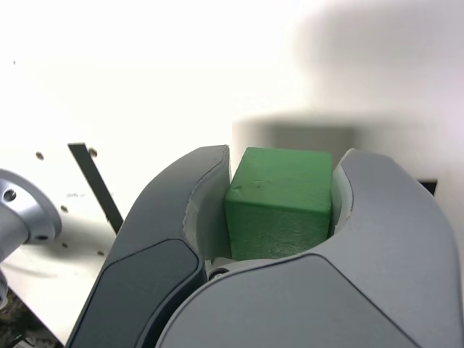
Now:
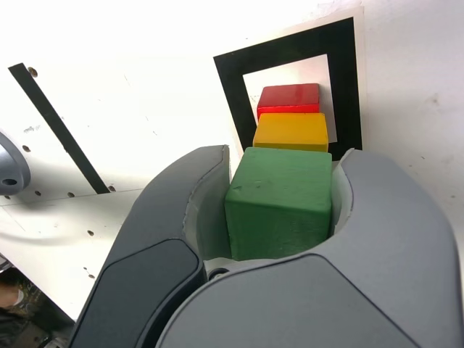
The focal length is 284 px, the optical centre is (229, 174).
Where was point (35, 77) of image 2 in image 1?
[94, 157]
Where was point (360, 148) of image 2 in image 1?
hidden
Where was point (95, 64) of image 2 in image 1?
[161, 160]
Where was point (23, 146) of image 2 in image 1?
[61, 207]
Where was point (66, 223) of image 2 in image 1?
[87, 273]
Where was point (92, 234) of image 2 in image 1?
hidden
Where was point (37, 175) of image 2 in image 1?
[69, 231]
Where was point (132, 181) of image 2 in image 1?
hidden
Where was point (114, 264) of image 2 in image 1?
on the gripper
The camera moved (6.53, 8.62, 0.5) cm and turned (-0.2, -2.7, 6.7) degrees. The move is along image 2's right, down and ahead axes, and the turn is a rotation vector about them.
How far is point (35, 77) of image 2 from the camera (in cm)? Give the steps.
Match in image 1: (94, 157)
Lens distortion: small
With the camera's turn undone = (94, 157) rotated by (0.2, 2.7, -6.7) degrees = (109, 171)
Shift in y = 171 − 77 = 94 px
Pixels from centre = 171 − 174 = -3 px
Depth = (focal length × move down − pixels from centre × move ahead) / shift = (284 × 8.62 − (-3) × 0.5) / 94 = (2448.08 − (-1.5)) / 94 = 2449.58 / 94 = 26.1 cm
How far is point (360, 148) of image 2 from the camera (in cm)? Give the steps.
Match in image 1: hidden, so can't triangulate
Depth by eye ≈ 22.9 cm
